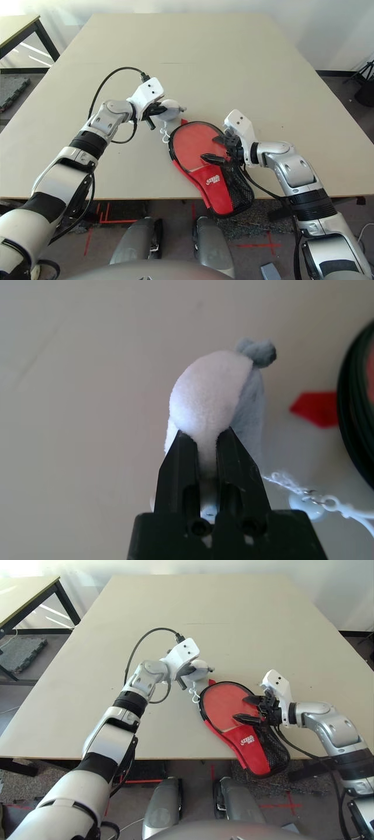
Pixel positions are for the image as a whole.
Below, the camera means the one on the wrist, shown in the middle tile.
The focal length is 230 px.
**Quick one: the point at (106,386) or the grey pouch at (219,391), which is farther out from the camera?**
The point at (106,386), it's more distant.

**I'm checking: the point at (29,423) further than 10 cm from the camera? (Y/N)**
Y.

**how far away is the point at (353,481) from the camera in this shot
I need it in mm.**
Looks like 137 mm.

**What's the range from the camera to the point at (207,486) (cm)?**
The point at (207,486) sits about 10.3 cm away.

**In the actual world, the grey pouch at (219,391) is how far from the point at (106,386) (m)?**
0.177 m

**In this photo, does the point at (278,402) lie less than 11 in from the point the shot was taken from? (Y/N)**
Y.

